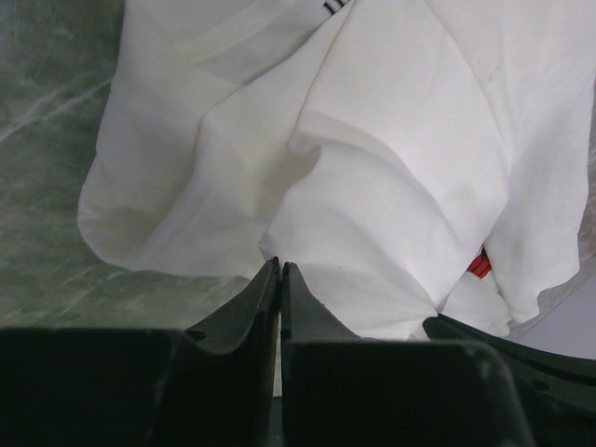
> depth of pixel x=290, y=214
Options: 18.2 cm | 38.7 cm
18.2 cm
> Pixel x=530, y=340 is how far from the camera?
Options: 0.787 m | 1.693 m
0.787 m
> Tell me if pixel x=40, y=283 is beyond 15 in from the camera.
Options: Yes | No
No
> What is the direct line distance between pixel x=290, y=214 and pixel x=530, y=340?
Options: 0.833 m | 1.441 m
0.833 m
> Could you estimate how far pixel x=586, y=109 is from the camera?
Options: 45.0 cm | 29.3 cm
29.3 cm
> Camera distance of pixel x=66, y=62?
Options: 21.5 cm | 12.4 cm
12.4 cm
